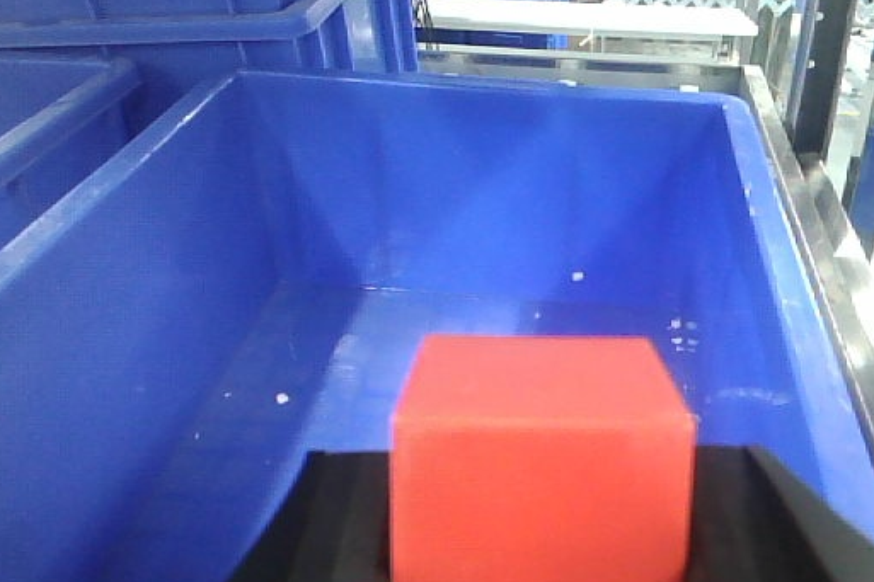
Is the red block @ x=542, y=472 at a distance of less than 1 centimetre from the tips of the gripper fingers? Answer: no
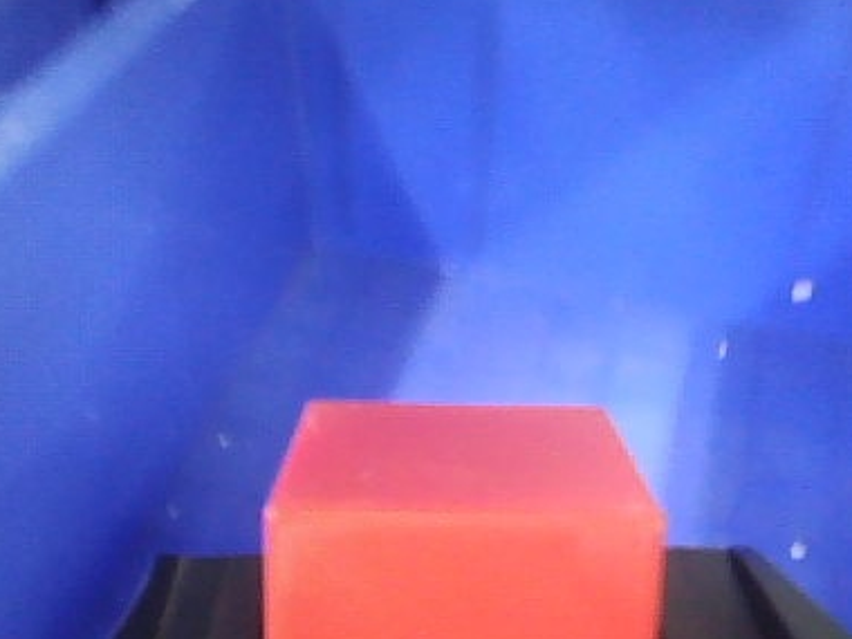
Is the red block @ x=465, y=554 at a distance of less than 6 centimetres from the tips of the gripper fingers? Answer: yes
